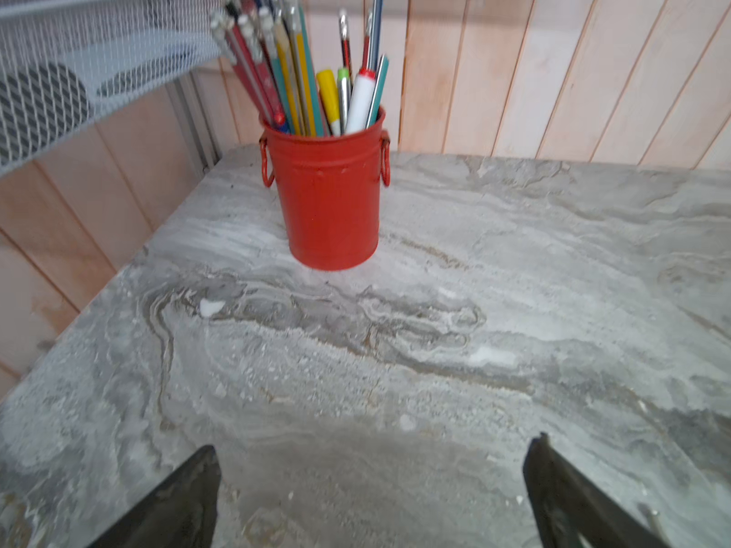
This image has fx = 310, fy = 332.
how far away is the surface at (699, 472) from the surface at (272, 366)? ~26.4 centimeters.
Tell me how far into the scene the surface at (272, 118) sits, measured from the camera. ~22.0 centimeters.
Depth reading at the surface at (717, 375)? ~20.9 centimeters.
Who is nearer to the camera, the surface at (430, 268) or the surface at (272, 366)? The surface at (272, 366).
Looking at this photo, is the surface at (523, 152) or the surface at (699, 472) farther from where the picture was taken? The surface at (523, 152).
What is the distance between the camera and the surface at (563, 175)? ~39.8 centimeters.
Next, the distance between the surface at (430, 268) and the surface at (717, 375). ~21.4 centimeters.
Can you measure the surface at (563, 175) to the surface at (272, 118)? ~37.0 centimeters.
